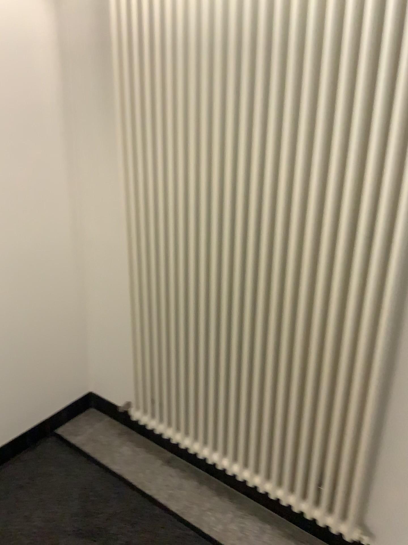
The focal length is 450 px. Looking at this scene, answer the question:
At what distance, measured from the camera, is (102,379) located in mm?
2232

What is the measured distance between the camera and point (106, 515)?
1.72 metres

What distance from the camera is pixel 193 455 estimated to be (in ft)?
6.22

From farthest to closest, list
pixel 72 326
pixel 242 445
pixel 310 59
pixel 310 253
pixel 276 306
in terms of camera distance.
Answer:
pixel 72 326 > pixel 242 445 > pixel 276 306 > pixel 310 253 > pixel 310 59

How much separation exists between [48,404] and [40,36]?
1569 millimetres

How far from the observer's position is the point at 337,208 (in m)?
1.21

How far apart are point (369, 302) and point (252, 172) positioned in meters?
0.49

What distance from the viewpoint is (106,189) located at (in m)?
1.84

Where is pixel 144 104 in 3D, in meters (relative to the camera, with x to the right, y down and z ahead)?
(-0.19, -0.54, 1.50)

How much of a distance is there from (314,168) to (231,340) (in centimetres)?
65

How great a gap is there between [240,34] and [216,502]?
1644 millimetres

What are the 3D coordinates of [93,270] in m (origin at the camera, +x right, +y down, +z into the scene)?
(-0.49, 0.02, 2.05)

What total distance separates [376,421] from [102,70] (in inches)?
60.7

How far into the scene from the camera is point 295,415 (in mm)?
1488

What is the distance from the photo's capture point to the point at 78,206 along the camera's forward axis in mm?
1985

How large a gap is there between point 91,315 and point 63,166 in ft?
2.28

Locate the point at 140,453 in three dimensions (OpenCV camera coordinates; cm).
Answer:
(-28, 83, 202)

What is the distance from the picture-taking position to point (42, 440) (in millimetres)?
2080

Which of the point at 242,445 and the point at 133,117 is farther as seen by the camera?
the point at 242,445

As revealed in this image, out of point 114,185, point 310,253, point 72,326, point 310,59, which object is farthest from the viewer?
point 72,326

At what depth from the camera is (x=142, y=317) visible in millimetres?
1798

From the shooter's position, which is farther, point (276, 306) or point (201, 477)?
point (201, 477)

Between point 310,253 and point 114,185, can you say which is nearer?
point 310,253
